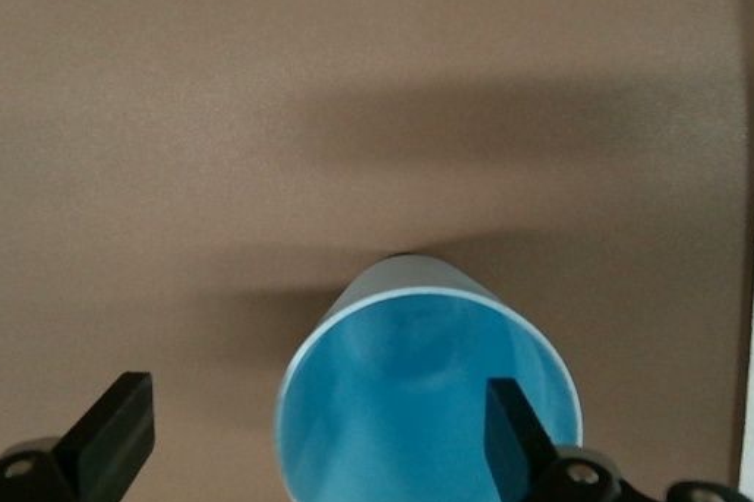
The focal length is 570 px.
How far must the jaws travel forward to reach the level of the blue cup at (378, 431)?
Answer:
roughly 2.9 cm
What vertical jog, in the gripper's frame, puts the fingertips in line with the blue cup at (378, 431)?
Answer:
down 2.4 cm
